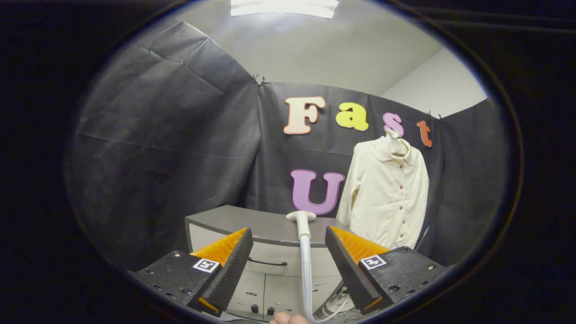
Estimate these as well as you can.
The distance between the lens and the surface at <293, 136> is 87.4 cm.
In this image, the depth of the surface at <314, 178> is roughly 83.7 cm.
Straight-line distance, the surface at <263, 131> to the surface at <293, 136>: 19.1 cm.
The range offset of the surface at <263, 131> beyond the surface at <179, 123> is 47.3 cm.
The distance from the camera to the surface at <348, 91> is 94.6 cm.
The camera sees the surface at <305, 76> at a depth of 199.2 cm.
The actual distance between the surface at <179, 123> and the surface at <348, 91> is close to 113.8 cm.
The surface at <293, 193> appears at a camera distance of 84.8 cm.
